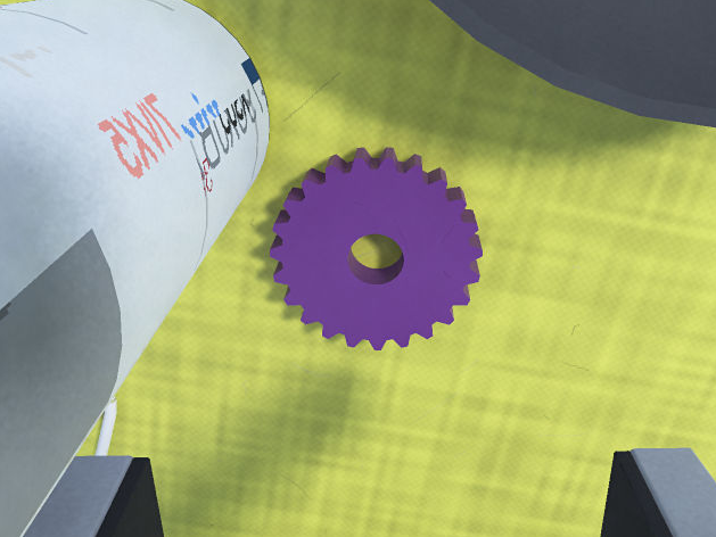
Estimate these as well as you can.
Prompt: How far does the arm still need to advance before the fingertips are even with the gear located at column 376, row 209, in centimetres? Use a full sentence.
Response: Along where the gripper points, the separation between its tips and the gear located at column 376, row 209 is 6.4 centimetres.

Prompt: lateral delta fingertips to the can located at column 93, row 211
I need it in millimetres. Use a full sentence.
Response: The side-to-side move that centers the gripper on the can located at column 93, row 211 is 29 millimetres to the left.

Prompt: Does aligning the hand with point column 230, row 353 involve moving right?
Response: No.

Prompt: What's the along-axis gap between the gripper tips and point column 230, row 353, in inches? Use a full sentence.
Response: Measured along the approach axis, the fingertips are short of point column 230, row 353 by 2.9 inches.

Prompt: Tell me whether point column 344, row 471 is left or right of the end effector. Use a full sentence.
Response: Relative to my fingers, point column 344, row 471 is on my left.

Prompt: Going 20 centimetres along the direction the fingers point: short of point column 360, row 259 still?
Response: No.

